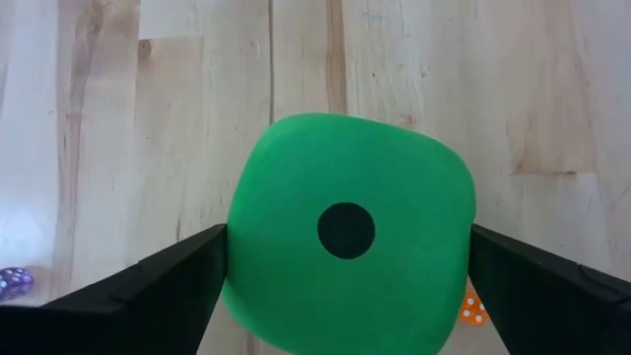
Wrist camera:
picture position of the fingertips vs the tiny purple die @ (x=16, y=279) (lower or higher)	higher
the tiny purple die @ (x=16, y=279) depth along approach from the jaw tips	4.8 cm
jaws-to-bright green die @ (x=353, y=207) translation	right by 0.0 cm, up by 1.5 cm, back by 0.9 cm
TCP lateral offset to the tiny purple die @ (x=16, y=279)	left by 17.7 cm
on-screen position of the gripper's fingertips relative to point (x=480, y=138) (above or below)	below
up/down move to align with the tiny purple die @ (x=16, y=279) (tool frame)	down by 5.6 cm
